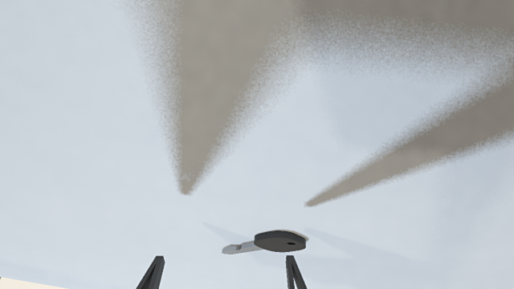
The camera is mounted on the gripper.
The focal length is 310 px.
Input: how much do we shift the wrist sideways to center the fingers on the key at column 270, row 243
Output: right 0.7 inches
Input: Please tell me the depth of the key at column 270, row 243 as seen from the camera.
Output: roughly 5.7 inches
Input: Should you shift left or right to be lined up with the point at column 423, row 209?
Output: right
Input: Please find the distance between the point at column 279, row 262 and the gripper's fingertips.
Output: roughly 3.5 inches
